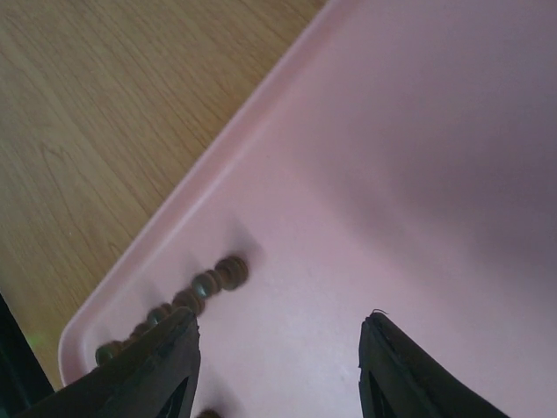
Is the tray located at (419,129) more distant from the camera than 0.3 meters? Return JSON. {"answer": false}
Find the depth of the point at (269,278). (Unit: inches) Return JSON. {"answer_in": 6.1}
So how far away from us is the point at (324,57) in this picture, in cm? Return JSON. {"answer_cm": 13.4}
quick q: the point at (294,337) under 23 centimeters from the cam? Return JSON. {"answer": true}
